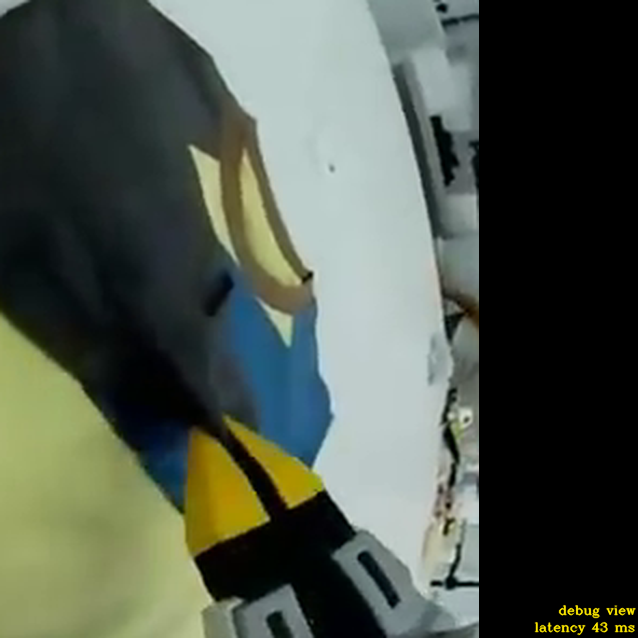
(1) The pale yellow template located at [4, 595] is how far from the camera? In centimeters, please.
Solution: 12.5
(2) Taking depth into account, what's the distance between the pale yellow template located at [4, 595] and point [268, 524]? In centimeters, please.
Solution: 9.6
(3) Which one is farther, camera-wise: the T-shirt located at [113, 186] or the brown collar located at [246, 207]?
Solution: brown collar
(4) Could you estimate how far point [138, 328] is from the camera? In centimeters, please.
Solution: 17.4
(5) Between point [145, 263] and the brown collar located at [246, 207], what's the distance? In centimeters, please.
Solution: 9.6
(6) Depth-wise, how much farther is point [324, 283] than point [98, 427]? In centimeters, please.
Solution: 20.4
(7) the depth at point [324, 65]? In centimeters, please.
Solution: 42.2
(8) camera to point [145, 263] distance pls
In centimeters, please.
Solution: 18.2
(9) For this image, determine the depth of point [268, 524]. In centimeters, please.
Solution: 14.3
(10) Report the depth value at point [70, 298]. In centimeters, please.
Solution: 15.1
